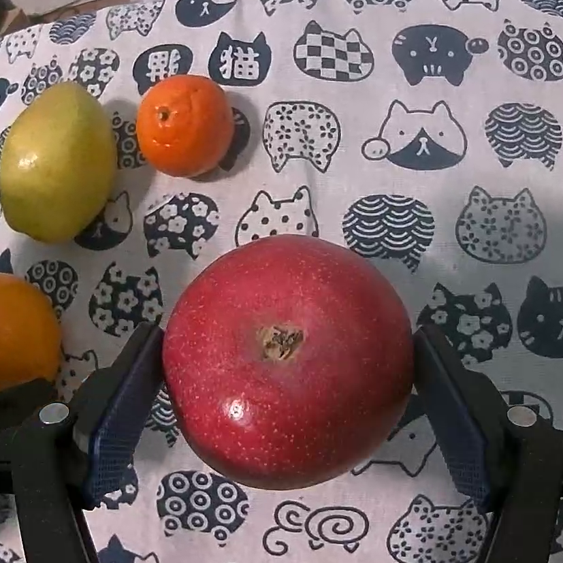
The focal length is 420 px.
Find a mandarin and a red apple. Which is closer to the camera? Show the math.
Mandarin: at (186, 125), depth ≈ 17.2 cm
Red apple: at (288, 363), depth ≈ 8.6 cm
Compare the depths: 8.6 < 17.2
Closer to the camera: red apple
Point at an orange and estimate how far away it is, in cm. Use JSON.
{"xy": [3, 333], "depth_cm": 14.8}
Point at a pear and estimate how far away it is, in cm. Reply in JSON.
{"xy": [57, 163], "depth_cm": 16.8}
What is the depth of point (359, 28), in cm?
20.0
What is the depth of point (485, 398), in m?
0.079
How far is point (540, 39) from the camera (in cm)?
17.6
